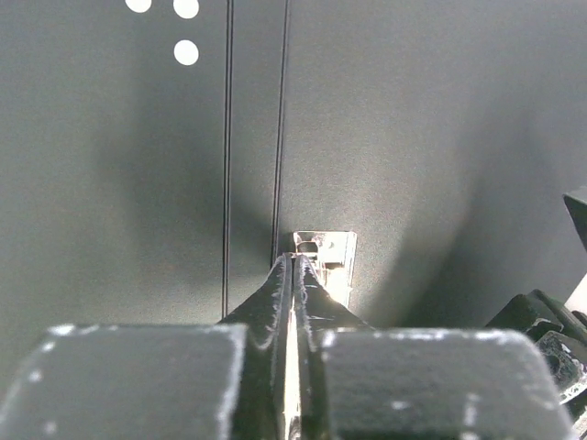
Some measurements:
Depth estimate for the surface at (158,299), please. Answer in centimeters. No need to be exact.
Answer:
approx. 14 cm
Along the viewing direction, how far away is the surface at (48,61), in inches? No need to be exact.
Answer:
approx. 5 in
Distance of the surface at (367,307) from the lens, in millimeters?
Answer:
approx. 162 mm
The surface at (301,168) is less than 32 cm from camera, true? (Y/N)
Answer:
Y
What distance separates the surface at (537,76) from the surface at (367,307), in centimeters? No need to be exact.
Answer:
approx. 12 cm
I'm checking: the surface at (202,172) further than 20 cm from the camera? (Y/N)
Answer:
N
